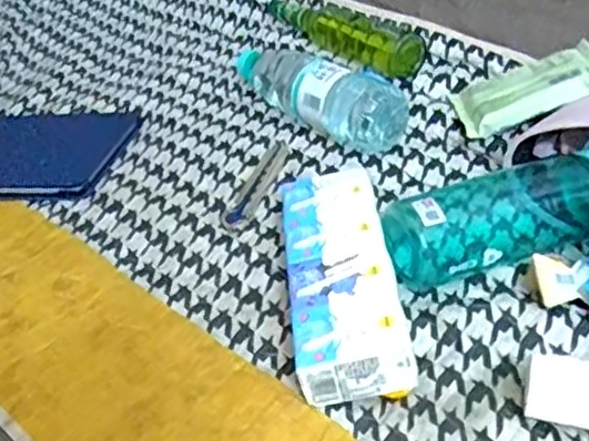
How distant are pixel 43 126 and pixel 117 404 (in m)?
0.463

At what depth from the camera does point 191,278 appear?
574mm

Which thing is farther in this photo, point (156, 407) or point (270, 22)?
point (270, 22)

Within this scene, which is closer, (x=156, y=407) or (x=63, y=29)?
(x=156, y=407)

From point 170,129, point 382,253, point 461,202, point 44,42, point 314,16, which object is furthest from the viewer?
point 44,42

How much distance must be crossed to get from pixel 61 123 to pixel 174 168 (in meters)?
0.211

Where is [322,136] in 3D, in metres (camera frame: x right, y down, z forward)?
(0.027, -0.083, 0.722)

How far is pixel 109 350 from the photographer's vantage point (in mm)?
509

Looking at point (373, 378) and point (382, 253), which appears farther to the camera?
point (382, 253)

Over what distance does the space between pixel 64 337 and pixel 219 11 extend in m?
0.582

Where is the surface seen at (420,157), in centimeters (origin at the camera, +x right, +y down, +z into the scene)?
(11.5, -5.7, 67.1)

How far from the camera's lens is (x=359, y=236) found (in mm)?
541

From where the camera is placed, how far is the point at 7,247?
616 mm

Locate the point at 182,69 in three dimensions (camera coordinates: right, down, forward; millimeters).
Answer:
(-139, -189, 901)

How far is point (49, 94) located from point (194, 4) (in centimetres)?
24.4

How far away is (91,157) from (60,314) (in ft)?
0.802

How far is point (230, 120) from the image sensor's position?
0.774 meters

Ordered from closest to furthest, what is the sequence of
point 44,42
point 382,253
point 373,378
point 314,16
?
point 373,378
point 382,253
point 314,16
point 44,42

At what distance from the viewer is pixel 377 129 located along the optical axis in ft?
2.240

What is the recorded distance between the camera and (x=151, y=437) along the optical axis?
453 mm

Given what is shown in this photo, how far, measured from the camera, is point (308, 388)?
459 millimetres

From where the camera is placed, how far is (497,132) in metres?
0.665

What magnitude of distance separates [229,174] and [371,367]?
0.945 ft
